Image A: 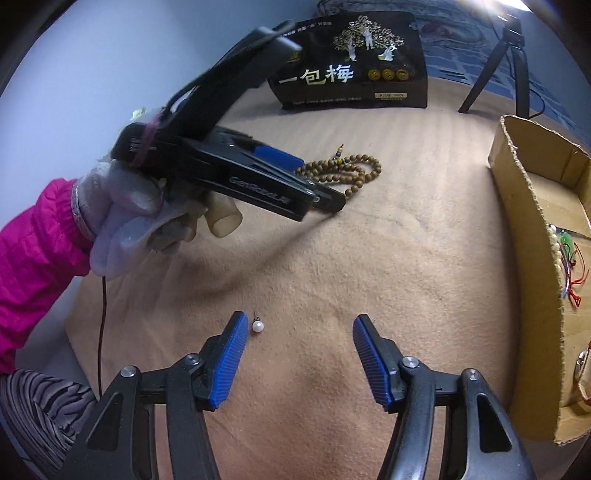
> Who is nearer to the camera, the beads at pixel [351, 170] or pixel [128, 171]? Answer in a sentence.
The closer one is pixel [128, 171].
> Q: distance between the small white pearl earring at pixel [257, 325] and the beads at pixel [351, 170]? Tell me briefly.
About 16.8 cm apart.
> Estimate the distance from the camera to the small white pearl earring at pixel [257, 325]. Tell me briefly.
Estimated at 16.1 cm.
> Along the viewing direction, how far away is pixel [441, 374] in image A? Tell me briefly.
6.7 cm, roughly.
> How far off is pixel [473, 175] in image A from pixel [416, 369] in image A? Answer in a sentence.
I get 20.9 cm.
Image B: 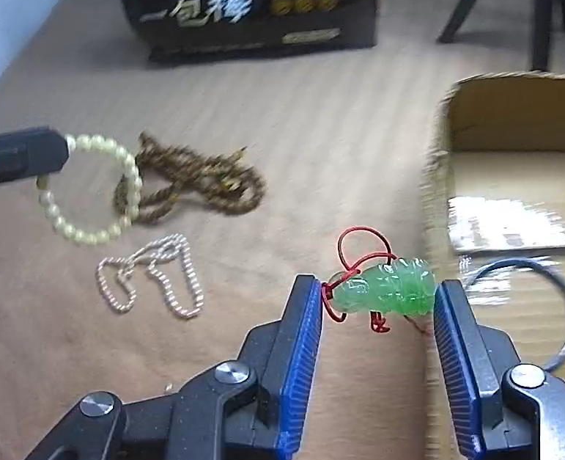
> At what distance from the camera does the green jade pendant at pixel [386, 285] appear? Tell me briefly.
About 12.1 cm from the camera.
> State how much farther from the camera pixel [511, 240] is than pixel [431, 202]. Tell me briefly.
Around 3.5 cm, I think.
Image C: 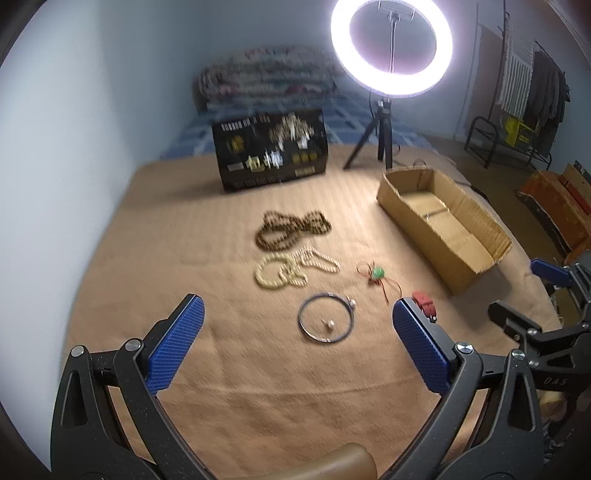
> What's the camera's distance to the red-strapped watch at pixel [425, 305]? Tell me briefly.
Estimated at 22.9 cm.
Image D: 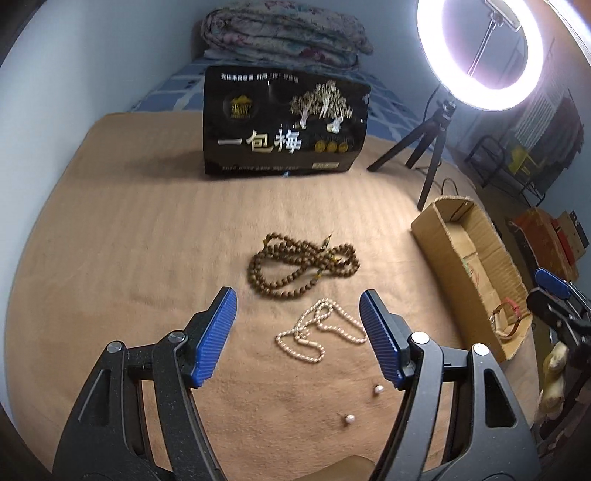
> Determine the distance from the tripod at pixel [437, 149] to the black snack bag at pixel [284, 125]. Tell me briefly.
Best guess: 26.2 cm.
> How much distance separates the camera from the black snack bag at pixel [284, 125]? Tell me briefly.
Roughly 27.4 cm.
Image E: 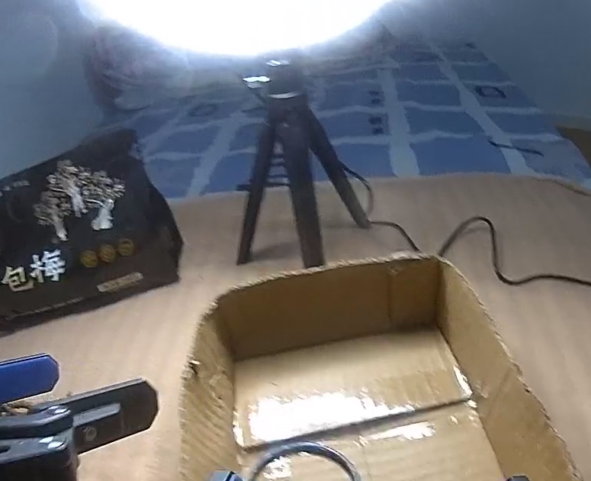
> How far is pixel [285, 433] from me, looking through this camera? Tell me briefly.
27.6 cm from the camera.
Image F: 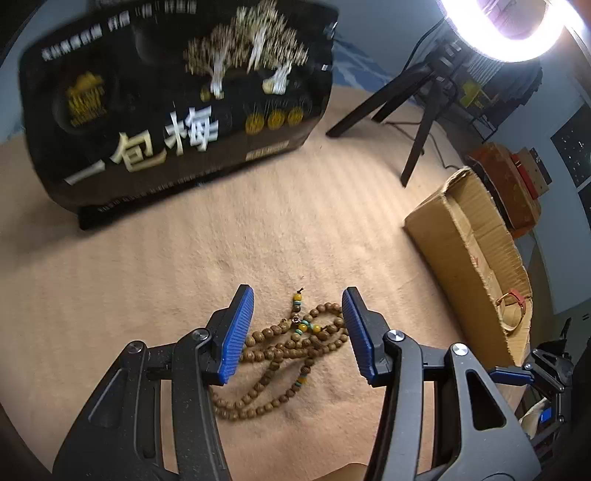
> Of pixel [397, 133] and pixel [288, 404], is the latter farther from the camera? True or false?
false
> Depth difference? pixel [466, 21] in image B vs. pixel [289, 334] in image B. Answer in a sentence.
Pixel [466, 21] in image B sits 26.3 cm further back.
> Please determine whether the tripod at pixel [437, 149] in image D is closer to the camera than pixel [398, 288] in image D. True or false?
false
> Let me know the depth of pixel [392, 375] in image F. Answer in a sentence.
It's about 6.1 cm away.
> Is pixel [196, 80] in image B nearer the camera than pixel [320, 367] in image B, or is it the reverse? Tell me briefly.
Pixel [320, 367] in image B, I think.
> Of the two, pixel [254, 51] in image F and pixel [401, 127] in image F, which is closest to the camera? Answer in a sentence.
Pixel [254, 51] in image F sits closer.
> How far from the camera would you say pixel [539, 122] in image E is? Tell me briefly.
Estimated at 71.0 cm.
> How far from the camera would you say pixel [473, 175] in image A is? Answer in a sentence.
Pixel [473, 175] in image A sits about 16.7 cm away.
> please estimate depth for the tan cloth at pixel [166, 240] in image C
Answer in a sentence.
That's 36.5 cm.
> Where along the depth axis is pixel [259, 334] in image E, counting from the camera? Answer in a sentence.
Pixel [259, 334] in image E sits about 32.9 cm away.
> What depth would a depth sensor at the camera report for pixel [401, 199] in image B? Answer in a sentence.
It's about 28.2 cm away.
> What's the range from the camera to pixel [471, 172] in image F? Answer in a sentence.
It's roughly 26.3 cm from the lens.
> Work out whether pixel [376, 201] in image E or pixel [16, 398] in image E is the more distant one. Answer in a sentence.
My answer is pixel [376, 201] in image E.
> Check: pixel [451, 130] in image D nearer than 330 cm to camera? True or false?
true
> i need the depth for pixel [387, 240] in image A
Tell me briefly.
Estimated at 16.7 cm.
